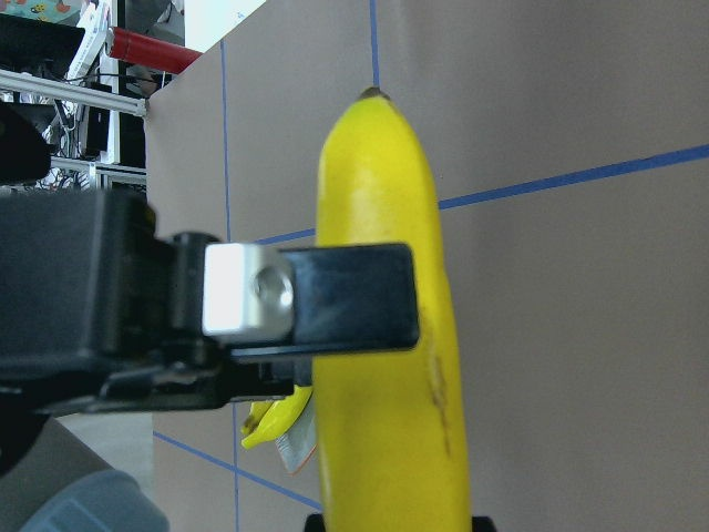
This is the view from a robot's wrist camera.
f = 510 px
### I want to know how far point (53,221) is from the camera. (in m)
~0.091m

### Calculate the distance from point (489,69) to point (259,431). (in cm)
~53.1cm

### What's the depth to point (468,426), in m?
~0.552m

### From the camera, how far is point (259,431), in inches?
~27.2in

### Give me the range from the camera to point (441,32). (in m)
~0.580m

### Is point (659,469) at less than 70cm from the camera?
yes

